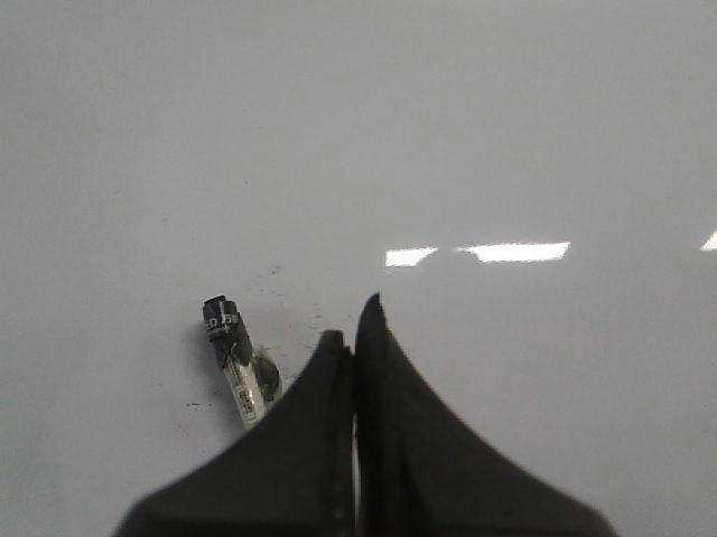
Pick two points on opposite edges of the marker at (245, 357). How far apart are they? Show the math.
True size ≈ 3.1 cm
Opposite edges: (221, 367), (266, 349)
Size in pixels = sqrt((266 - 221)^2 + (367 - 349)^2) = 48 px
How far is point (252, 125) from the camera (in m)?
0.367
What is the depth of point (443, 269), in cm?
35.8
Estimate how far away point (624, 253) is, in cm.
35.8
